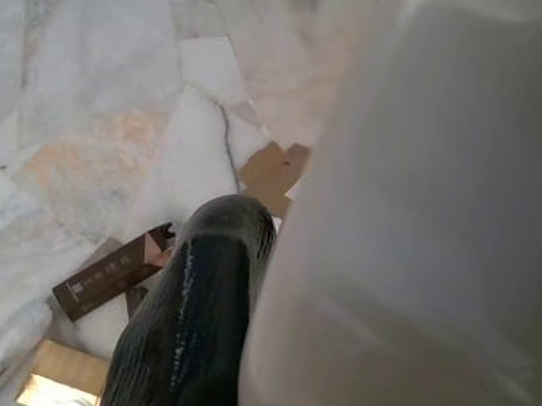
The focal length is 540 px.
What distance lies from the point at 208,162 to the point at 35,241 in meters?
0.31

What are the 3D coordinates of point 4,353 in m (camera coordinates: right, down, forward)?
(-0.372, 0.211, 0.729)

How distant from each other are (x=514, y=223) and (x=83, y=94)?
3.315 ft

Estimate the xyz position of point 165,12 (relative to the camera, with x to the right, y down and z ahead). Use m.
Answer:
(-0.220, -0.397, 1.112)

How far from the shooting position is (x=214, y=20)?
3.648ft

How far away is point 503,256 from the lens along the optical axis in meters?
0.07

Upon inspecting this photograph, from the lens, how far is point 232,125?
3.196 ft

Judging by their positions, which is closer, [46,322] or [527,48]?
[527,48]

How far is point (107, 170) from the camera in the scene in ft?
2.96

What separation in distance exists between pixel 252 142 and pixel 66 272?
38.3cm

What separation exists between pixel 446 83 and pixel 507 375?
3.7cm

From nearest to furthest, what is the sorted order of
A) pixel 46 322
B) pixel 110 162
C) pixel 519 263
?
pixel 519 263 → pixel 46 322 → pixel 110 162

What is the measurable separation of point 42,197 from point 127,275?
22.2 centimetres

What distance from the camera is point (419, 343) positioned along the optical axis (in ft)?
0.23

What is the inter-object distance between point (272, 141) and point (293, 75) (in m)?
0.17

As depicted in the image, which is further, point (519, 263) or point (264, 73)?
point (264, 73)

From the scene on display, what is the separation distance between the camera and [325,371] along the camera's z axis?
0.234ft

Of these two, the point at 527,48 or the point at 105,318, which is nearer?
the point at 527,48

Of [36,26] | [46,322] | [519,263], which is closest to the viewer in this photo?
[519,263]

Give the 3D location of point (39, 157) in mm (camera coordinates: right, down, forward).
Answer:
(-398, -78, 903)

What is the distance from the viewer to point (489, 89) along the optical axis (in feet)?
0.23

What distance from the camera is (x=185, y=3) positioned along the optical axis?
1131mm

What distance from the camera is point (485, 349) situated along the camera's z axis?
0.07 metres
